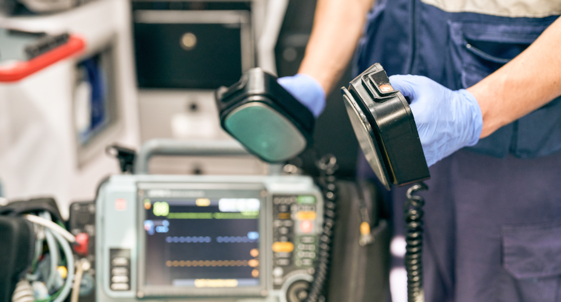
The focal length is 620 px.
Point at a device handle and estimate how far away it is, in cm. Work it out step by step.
Location: (185, 150)
Opposite edges: (138, 154), (241, 145)
Size in pixels = √((241 − 138)² + (154 − 145)²) = 103 px
Actual size ≈ 15.5 cm
Depth = focal length × actual size / size in pixels = 620 × 15.5 / 103 = 93.3 cm
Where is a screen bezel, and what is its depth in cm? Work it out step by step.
Location: (207, 194)
Opposite edges: (136, 292), (265, 190)
Size in pixels = √((265 − 136)² + (292 − 190)²) = 164 px
Actual size ≈ 23.3 cm
Depth = focal length × actual size / size in pixels = 620 × 23.3 / 164 = 88.1 cm
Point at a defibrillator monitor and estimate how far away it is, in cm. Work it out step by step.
Location: (199, 242)
Opposite edges: (141, 239), (259, 244)
Size in pixels = √((259 − 141)² + (244 − 239)²) = 118 px
Actual size ≈ 16.7 cm
Depth = focal length × actual size / size in pixels = 620 × 16.7 / 118 = 87.7 cm
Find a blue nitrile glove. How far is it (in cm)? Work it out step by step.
Location: (441, 116)
Opposite edges: (404, 76), (468, 145)
Size in pixels = √((468 − 404)² + (145 − 76)²) = 94 px
Actual size ≈ 10.8 cm
Depth = focal length × actual size / size in pixels = 620 × 10.8 / 94 = 71.2 cm
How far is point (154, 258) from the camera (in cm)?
88.1
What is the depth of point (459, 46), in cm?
76.0
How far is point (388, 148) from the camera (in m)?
0.66
